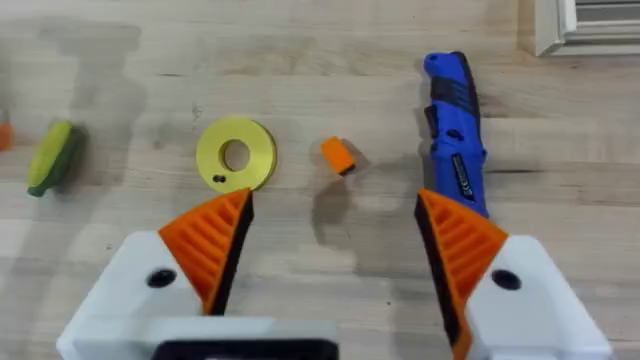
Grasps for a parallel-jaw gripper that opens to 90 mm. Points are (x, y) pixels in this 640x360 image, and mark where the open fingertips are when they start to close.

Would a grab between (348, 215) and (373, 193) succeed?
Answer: No

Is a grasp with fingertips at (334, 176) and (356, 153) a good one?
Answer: Yes

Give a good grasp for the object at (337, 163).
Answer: [[320, 167], [354, 144]]

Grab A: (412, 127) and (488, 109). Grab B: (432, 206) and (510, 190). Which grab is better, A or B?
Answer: A

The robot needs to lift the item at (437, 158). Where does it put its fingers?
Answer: [[417, 134], [486, 126]]

